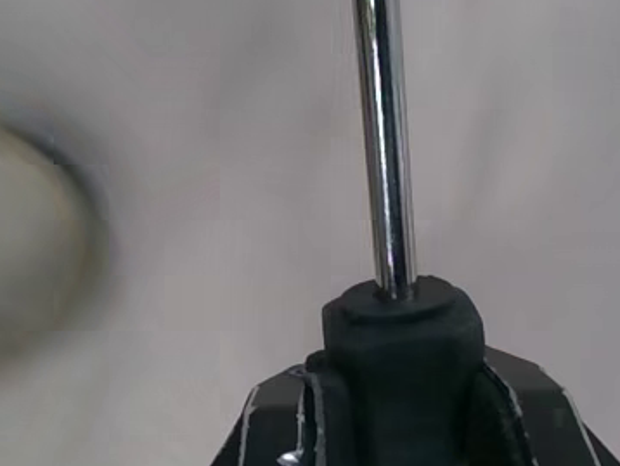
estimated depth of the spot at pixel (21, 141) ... 13.0 centimetres
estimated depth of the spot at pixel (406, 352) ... 8.4 centimetres
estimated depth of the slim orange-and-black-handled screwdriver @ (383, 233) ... 8.9 centimetres
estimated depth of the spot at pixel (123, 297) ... 13.3 centimetres
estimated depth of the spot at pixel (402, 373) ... 8.4 centimetres
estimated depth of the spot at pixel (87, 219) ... 13.2 centimetres
